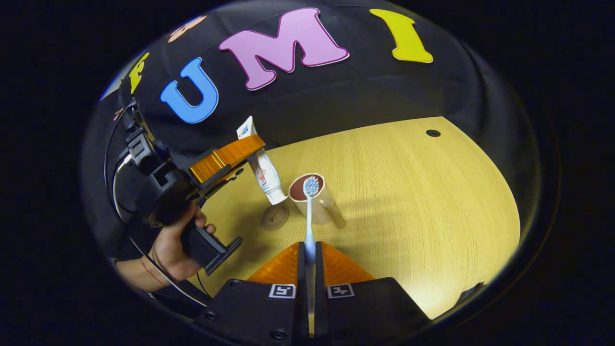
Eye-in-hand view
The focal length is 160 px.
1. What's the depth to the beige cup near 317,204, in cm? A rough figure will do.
Approximately 26 cm
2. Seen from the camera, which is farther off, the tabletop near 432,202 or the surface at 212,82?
The surface at 212,82
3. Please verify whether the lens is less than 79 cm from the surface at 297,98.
Yes
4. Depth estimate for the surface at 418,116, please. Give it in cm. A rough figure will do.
Approximately 43 cm
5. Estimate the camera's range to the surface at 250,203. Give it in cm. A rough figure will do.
Approximately 47 cm
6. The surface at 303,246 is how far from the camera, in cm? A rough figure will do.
Approximately 13 cm
